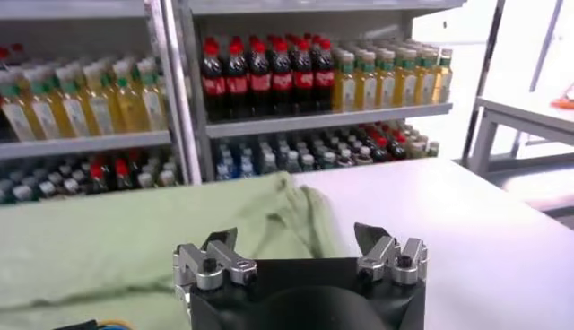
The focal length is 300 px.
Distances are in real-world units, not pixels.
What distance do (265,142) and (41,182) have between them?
30.22 inches

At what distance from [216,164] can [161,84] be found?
397 mm

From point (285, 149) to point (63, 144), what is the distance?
26.82 inches

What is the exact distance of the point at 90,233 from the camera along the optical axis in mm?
351

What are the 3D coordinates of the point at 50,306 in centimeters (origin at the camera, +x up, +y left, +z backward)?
(-12.2, 21.3, -26.2)

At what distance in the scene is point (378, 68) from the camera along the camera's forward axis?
1001mm

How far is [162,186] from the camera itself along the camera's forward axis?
3.263 feet

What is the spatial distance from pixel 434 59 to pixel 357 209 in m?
0.872

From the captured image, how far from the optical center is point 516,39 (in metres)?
1.702

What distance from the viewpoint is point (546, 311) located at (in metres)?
0.247

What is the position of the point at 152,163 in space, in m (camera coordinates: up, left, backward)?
(0.018, 0.492, -1.052)

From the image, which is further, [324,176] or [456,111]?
[456,111]

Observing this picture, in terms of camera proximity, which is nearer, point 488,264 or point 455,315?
point 455,315

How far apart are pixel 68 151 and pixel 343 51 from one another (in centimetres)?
91.2

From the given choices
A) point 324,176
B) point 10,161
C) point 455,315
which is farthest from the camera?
point 10,161

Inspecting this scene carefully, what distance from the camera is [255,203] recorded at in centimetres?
40.4

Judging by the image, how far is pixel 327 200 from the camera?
0.406 metres

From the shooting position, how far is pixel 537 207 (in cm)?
169.1

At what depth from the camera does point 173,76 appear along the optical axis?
753mm

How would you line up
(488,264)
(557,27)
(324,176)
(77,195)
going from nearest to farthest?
(488,264)
(324,176)
(77,195)
(557,27)

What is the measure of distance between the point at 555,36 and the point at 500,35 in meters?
0.336

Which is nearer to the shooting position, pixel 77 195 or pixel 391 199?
pixel 391 199

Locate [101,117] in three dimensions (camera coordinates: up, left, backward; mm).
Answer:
(149, 557, -870)
